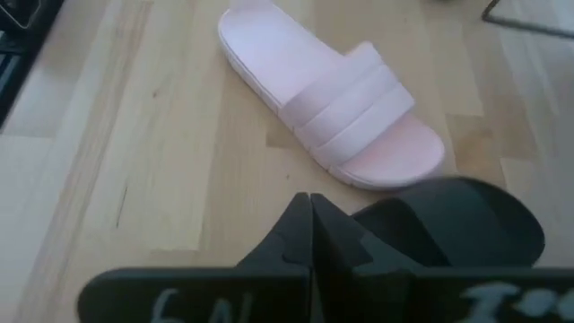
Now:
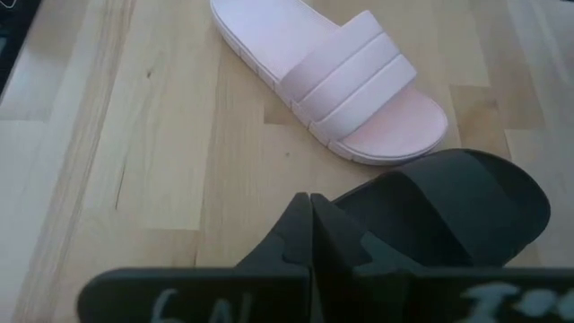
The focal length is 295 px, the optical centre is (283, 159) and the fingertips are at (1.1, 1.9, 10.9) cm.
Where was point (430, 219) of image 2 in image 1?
[426, 245]
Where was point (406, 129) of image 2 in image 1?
[404, 156]
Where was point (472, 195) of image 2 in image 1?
[467, 223]
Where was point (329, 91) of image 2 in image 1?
[331, 118]
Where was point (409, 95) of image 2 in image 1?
[407, 123]
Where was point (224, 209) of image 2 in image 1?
[224, 230]
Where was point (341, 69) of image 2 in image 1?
[342, 97]
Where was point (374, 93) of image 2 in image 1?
[374, 121]
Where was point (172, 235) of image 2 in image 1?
[171, 255]
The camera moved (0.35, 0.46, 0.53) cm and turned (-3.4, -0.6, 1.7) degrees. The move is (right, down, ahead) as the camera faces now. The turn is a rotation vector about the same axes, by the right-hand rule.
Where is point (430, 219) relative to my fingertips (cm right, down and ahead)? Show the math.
Same point in image 1: (426, 245)
Lens distortion: small
With the camera's turn undone = (426, 245) rotated by (3.4, 0.6, -1.7) degrees = (430, 222)
Shift in y = 222 - 219 = 3 px, too small to triangulate
Estimated depth ~ 18.6 cm
Right of the camera = (x - centre x) * depth / focal length = (430 - 283) * 18.6 / 295 = 9.3 cm
Down from the camera = (y - centre y) * depth / focal length = (219 - 159) * 18.6 / 295 = 3.8 cm
From the fingertips = (right, down, depth) - fingertips = (9.3, 3.8, 18.6) - (1.1, 1.9, 10.9) = (8.2, 1.9, 7.7) cm
Between the fingers? no
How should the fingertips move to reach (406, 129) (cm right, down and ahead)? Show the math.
Same point in image 1: (404, 156)
Lens distortion: small
With the camera's turn undone = (404, 156) rotated by (3.4, 0.6, -1.7) degrees = (408, 135)
Shift in y = 135 - 129 = 6 px, too small to triangulate
Estimated depth ~ 23.3 cm
Right of the camera = (x - centre x) * depth / focal length = (406 - 283) * 23.3 / 295 = 9.7 cm
Down from the camera = (y - centre y) * depth / focal length = (129 - 159) * 23.3 / 295 = -2.4 cm
From the fingertips = (right, down, depth) - fingertips = (9.7, -2.4, 23.3) - (1.1, 1.9, 10.9) = (8.6, -4.3, 12.4) cm
Between the fingers? no
